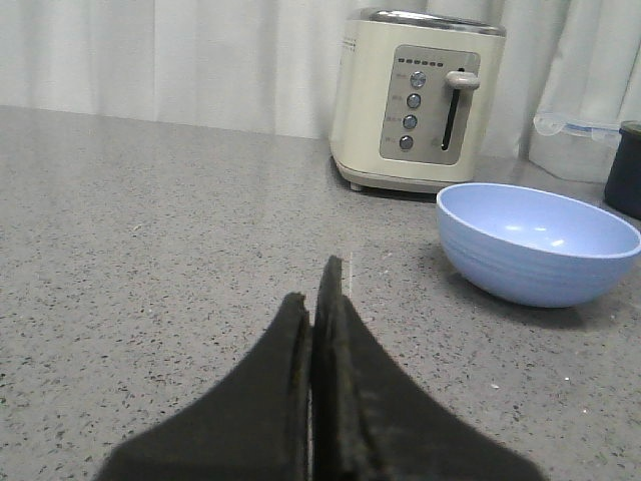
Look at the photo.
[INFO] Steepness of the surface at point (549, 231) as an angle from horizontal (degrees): 57
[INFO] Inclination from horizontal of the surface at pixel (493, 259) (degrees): 78
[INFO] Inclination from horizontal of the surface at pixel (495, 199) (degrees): 67
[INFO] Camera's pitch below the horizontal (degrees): 24
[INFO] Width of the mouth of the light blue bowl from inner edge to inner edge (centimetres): 13
